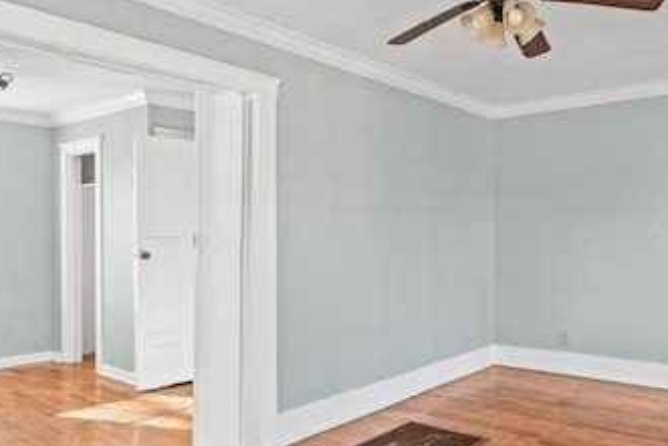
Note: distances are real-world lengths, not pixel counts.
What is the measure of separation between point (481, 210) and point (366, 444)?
2722 millimetres

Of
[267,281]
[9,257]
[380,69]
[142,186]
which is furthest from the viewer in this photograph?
[9,257]

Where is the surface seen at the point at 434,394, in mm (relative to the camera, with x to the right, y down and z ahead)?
(845, 1408, 4613)

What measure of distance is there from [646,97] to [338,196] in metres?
2.80

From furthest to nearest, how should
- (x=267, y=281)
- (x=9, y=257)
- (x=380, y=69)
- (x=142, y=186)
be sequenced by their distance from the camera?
(x=9, y=257) → (x=142, y=186) → (x=380, y=69) → (x=267, y=281)

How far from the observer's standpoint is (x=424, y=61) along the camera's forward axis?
4.19 metres

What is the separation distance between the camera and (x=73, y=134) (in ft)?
21.4

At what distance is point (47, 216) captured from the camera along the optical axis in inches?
267

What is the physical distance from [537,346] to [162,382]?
11.2 ft

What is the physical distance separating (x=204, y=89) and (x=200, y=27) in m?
0.35

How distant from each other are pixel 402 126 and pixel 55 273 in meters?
4.22

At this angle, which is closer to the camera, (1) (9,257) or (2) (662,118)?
(2) (662,118)

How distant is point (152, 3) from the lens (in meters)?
3.19

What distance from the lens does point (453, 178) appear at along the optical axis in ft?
16.9

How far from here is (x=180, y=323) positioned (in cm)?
550

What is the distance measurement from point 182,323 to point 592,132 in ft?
13.4

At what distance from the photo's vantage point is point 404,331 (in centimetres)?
460

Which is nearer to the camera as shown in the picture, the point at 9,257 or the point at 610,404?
the point at 610,404

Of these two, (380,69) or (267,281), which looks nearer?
(267,281)

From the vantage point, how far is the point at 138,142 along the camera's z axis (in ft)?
17.3

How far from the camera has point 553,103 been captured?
16.7 ft

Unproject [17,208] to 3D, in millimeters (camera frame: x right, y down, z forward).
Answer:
(-3139, -134, 6581)

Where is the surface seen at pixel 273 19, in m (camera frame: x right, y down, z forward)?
(-0.32, -1.19, 3.52)
